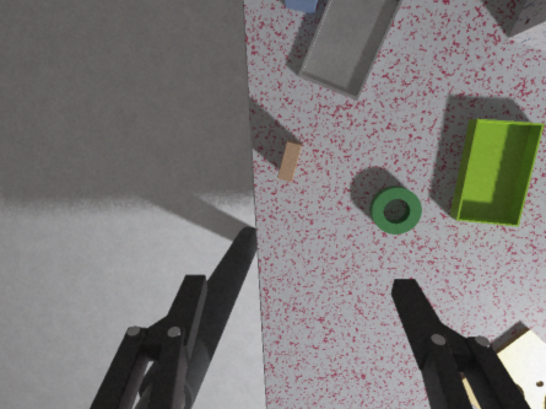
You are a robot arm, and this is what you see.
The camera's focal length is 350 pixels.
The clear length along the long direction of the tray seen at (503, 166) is 117mm.
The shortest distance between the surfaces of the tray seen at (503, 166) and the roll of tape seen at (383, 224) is 41mm.
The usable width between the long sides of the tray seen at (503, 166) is 67mm.
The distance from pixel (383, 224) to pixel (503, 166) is 158mm.
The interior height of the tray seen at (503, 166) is 19mm.
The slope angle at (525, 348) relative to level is 0°.
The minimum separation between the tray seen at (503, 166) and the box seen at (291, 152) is 196mm.
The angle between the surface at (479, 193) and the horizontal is 0°.
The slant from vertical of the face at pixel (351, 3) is 90°.
